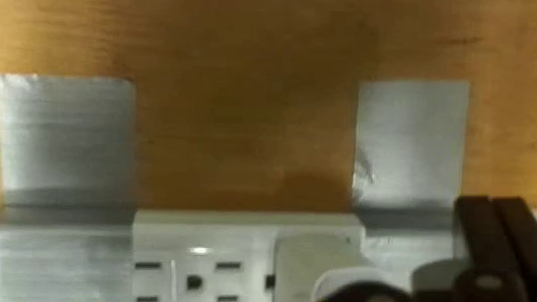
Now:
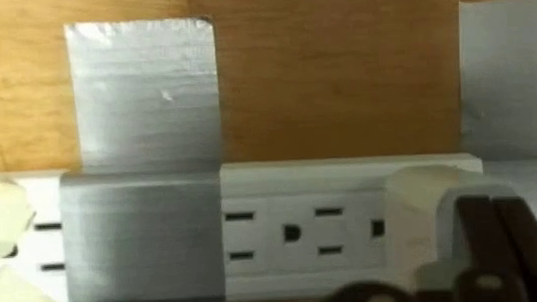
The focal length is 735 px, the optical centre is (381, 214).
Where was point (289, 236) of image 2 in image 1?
[191, 285]
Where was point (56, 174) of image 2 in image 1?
out of view
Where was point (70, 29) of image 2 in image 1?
[0, 79]
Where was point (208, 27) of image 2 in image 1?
[131, 86]
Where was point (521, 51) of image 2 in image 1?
[410, 127]
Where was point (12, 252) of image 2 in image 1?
out of view
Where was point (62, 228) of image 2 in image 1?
out of view
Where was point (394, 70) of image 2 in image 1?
[297, 136]
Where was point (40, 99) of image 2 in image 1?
out of view
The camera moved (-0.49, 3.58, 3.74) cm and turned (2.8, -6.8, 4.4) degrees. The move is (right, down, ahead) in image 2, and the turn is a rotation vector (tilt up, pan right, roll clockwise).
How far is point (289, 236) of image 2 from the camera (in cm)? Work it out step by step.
In image 1: (191, 285)
Lens distortion: small
With the camera's turn undone = (191, 285) rotated by (-2.8, 6.8, -4.4) degrees = (288, 330)
Disparity in y = 330 - 236 = 94 px
Pixels from centre = 330 - 214 = 116 px
Depth = (focal length * move down - pixels from centre * move ahead) / disparity = (735 * 3.58 - 116 * 3.74) / 94 = (2631.3 - 433.84) / 94 = 2197.46 / 94 = 23.4 cm
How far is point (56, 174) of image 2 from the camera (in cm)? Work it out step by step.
In image 1: out of view, so can't triangulate
Depth: about 23.2 cm
